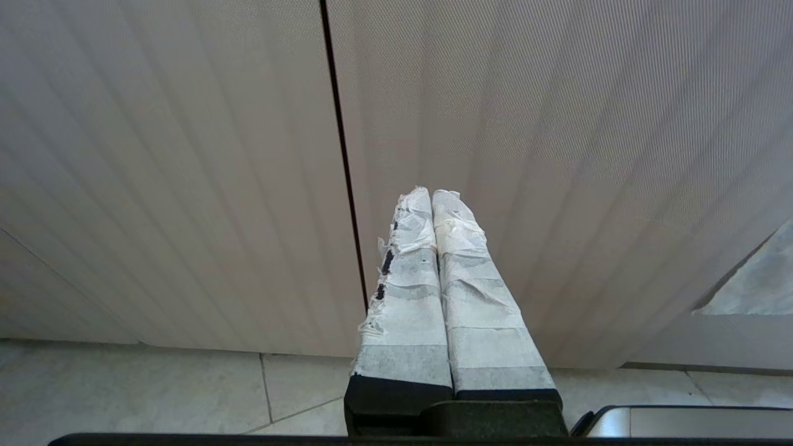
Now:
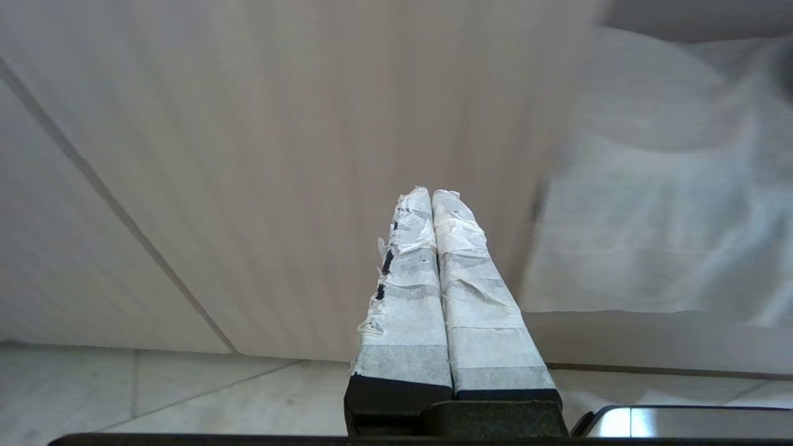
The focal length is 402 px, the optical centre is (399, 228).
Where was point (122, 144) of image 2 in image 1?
[408, 150]
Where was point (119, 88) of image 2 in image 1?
[447, 95]
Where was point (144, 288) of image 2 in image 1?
[322, 294]
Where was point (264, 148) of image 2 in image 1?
[558, 155]
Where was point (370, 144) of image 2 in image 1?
[673, 152]
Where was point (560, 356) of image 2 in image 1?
[702, 358]
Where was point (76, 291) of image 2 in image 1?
[246, 296]
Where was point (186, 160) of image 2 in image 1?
[467, 167]
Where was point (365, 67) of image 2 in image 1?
[725, 77]
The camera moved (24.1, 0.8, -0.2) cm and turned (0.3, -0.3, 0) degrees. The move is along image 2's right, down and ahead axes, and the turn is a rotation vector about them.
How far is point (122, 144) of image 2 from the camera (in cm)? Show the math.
Same point in image 1: (408, 150)
Lens distortion: small
Without the rotation = (408, 150) rotated by (-0.3, 0.3, 0) degrees = (410, 152)
Disparity in x = 410 - 122 = 288 px
Pixels from centre = 410 - 399 = 11 px
Depth = (focal length × move right - pixels from centre × move ahead) / disparity = (402 × 24.1 - 11 × (-0.2)) / 288 = (9688.2 - (-2.2)) / 288 = 9690.4 / 288 = 33.6 cm
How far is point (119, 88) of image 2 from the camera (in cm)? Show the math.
Same point in image 1: (447, 95)
Lens distortion: small
Without the rotation = (447, 95) rotated by (-0.3, 0.3, 0) degrees = (449, 97)
Disparity in x = 449 - 119 = 330 px
Pixels from centre = 449 - 399 = 50 px
Depth = (focal length × move right - pixels from centre × move ahead) / disparity = (402 × 24.1 - 50 × (-0.2)) / 330 = (9688.2 - (-10)) / 330 = 9698.2 / 330 = 29.4 cm
